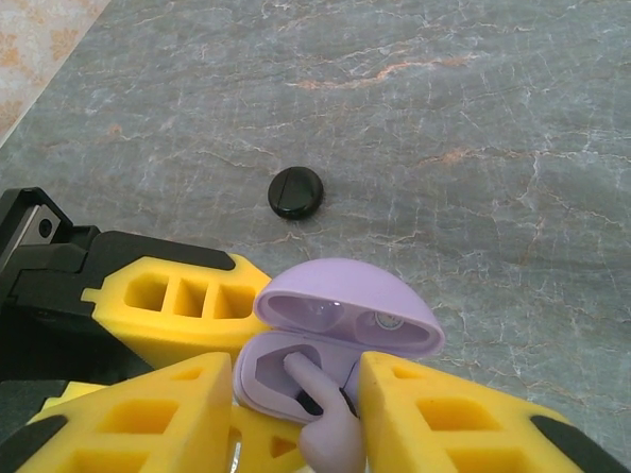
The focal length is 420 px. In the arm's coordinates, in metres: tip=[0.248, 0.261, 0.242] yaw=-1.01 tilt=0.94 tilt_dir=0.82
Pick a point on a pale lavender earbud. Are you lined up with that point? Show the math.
Pale lavender earbud: at (329, 443)
Where the gripper would land if lowered straight down: (307, 373)
Offset right in the picture ~ 0.006 m
Offset up in the picture ~ -0.015 m
Picture right, in the arm's axes = (cos(yaw), sin(yaw)) = (cos(-1.01), sin(-1.01)) = (0.532, -0.847)
Picture up, in the arm's axes = (-sin(yaw), cos(yaw)) = (0.847, 0.532)
Move = offset right * picture right + offset up * picture up = 0.006 * (0.532, -0.847) + (-0.015) * (0.847, 0.532) = (-0.010, -0.013) m
New position = tip + move = (0.248, 0.261) + (-0.010, -0.013) = (0.238, 0.248) m
Distance to move = sqrt((-0.010)**2 + (-0.013)**2) = 0.016 m
Lined up (within 0.02 m)? 0.016 < 0.02, so yes
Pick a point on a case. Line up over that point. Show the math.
Case: at (331, 308)
Where the gripper would land if lowered straight down: (307, 373)
Offset right in the picture ~ 0.007 m
Offset up in the picture ~ 0.015 m
Picture right, in the arm's axes = (cos(yaw), sin(yaw)) = (cos(-1.01), sin(-1.01)) = (0.532, -0.847)
Picture up, in the arm's axes = (-sin(yaw), cos(yaw)) = (0.847, 0.532)
Move = offset right * picture right + offset up * picture up = 0.007 * (0.532, -0.847) + 0.015 * (0.847, 0.532) = (0.016, 0.002) m
New position = tip + move = (0.248, 0.261) + (0.016, 0.002) = (0.264, 0.263) m
Distance to move = sqrt(0.016**2 + 0.002**2) = 0.016 m
Already lined up (within 0.02 m)? 0.016 < 0.02, so yes
